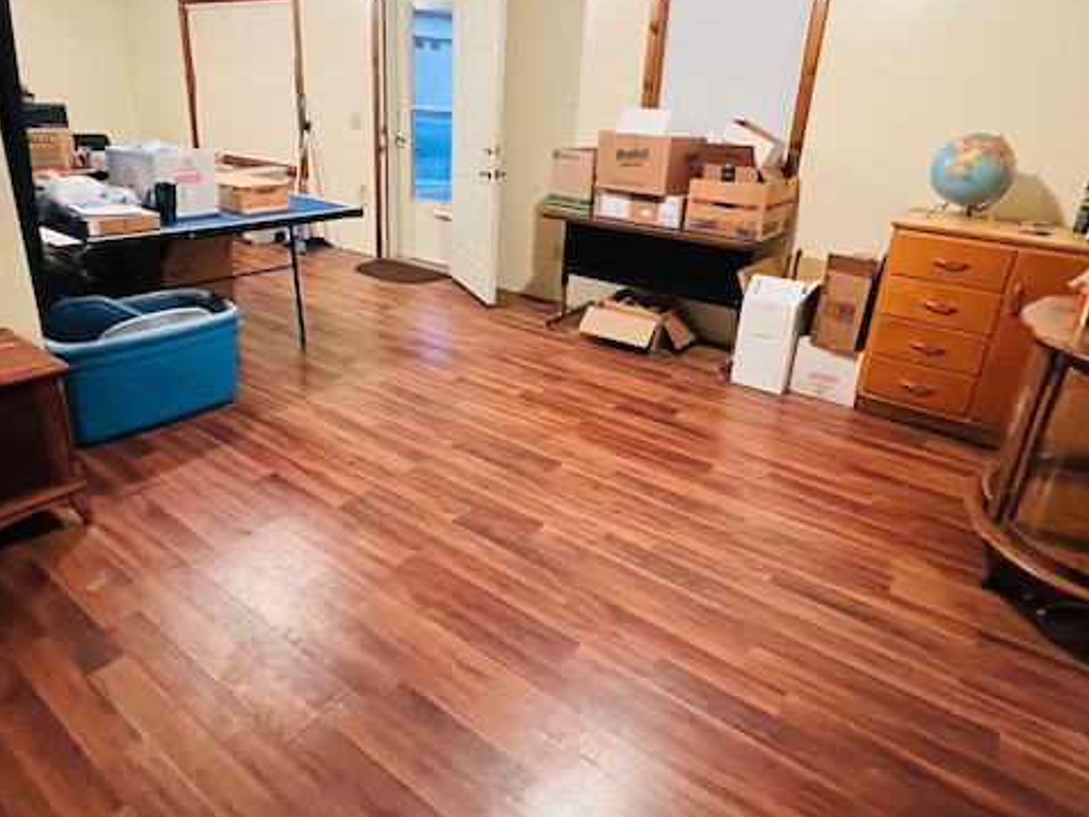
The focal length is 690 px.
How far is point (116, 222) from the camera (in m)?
2.740
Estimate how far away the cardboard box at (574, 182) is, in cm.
407.8
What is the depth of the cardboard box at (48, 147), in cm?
380.0
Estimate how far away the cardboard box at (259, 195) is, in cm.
330.1
